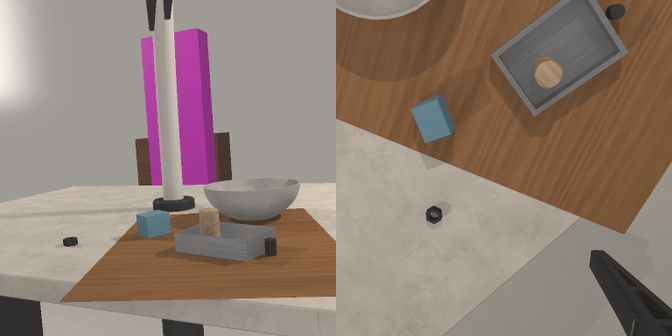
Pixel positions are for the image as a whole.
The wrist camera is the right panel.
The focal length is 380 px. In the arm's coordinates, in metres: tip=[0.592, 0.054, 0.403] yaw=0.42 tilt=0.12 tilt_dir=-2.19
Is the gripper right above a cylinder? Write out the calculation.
Cylinder: pixel (547, 72)
Spot straight below the gripper: (492, 101)
Error right in the picture ~ 0.053 m
Error up in the picture ~ 0.040 m
Picture right, in the arm's axes = (cos(yaw), sin(yaw)) = (cos(0.42), sin(0.42)) = (0.913, 0.408)
Picture up, in the arm's axes = (-sin(yaw), cos(yaw)) = (-0.408, 0.913)
Move = error right * picture right + error up * picture up = 0.053 * (0.913, 0.408) + 0.040 * (-0.408, 0.913) = (0.032, 0.058) m
New position = tip + move = (0.592, 0.054) + (0.032, 0.058) = (0.624, 0.112) m
Length of the move = sqrt(0.032**2 + 0.058**2) = 0.066 m
Lined up (within 0.02 m)? 0.066 >= 0.02, so no
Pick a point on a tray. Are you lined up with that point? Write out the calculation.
Tray: pixel (562, 42)
Spot straight below the gripper: (492, 101)
Error right in the picture ~ 0.071 m
Error up in the picture ~ 0.066 m
Picture right, in the arm's axes = (cos(yaw), sin(yaw)) = (cos(0.42), sin(0.42)) = (0.913, 0.408)
Picture up, in the arm's axes = (-sin(yaw), cos(yaw)) = (-0.408, 0.913)
Move = error right * picture right + error up * picture up = 0.071 * (0.913, 0.408) + 0.066 * (-0.408, 0.913) = (0.038, 0.089) m
New position = tip + move = (0.592, 0.054) + (0.038, 0.089) = (0.630, 0.143) m
Length of the move = sqrt(0.038**2 + 0.089**2) = 0.097 m
Lined up (within 0.02 m)? 0.097 >= 0.02, so no
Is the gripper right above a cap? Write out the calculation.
Cap: pixel (615, 11)
Spot straight below the gripper: (492, 101)
Error right in the picture ~ 0.117 m
Error up in the picture ~ 0.096 m
Picture right, in the arm's axes = (cos(yaw), sin(yaw)) = (cos(0.42), sin(0.42)) = (0.913, 0.408)
Picture up, in the arm's axes = (-sin(yaw), cos(yaw)) = (-0.408, 0.913)
Move = error right * picture right + error up * picture up = 0.117 * (0.913, 0.408) + 0.096 * (-0.408, 0.913) = (0.068, 0.135) m
New position = tip + move = (0.592, 0.054) + (0.068, 0.135) = (0.660, 0.189) m
Length of the move = sqrt(0.068**2 + 0.135**2) = 0.151 m
Lined up (within 0.02 m)? 0.151 >= 0.02, so no
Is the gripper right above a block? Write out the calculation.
Block: pixel (433, 118)
Spot straight below the gripper: (492, 101)
Error right in the picture ~ -0.063 m
Error up in the picture ~ -0.013 m
Picture right, in the arm's axes = (cos(yaw), sin(yaw)) = (cos(0.42), sin(0.42)) = (0.913, 0.408)
Picture up, in the arm's axes = (-sin(yaw), cos(yaw)) = (-0.408, 0.913)
Move = error right * picture right + error up * picture up = -0.063 * (0.913, 0.408) + (-0.013) * (-0.408, 0.913) = (-0.052, -0.038) m
New position = tip + move = (0.592, 0.054) + (-0.052, -0.038) = (0.540, 0.016) m
Length of the move = sqrt((-0.052)**2 + (-0.038)**2) = 0.064 m
Lined up (within 0.02 m)? 0.064 >= 0.02, so no
